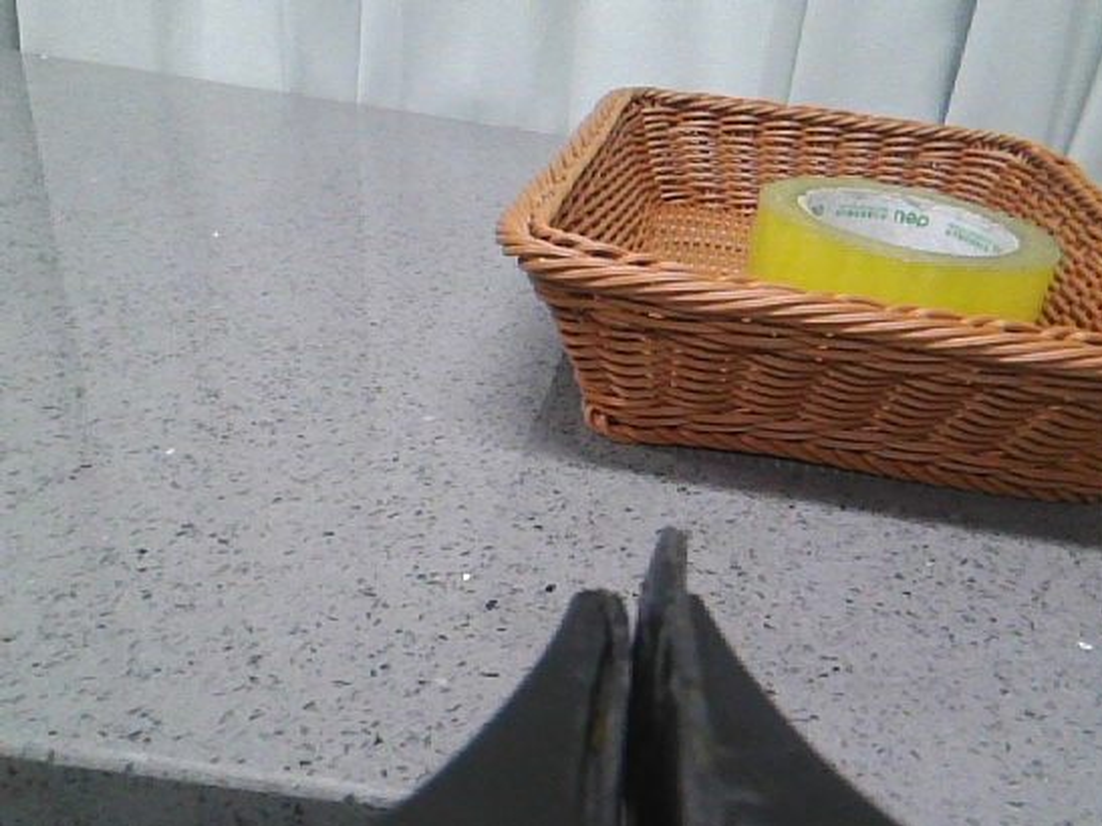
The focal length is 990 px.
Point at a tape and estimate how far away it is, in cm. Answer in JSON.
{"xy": [867, 256], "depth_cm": 32.3}
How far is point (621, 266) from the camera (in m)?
0.263
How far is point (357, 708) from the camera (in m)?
0.203
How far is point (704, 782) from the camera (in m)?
0.075
